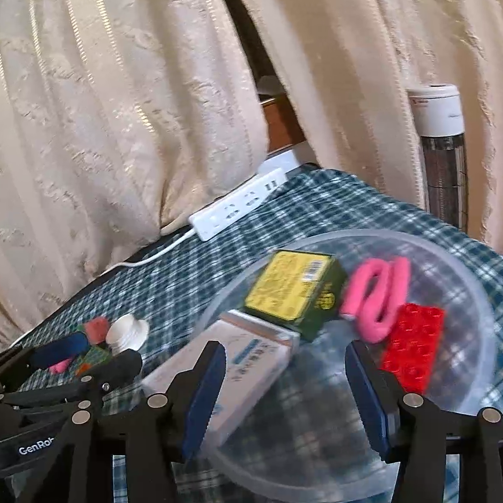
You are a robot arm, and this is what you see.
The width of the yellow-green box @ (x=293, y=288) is 7.4 cm.
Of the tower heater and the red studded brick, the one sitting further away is the tower heater.
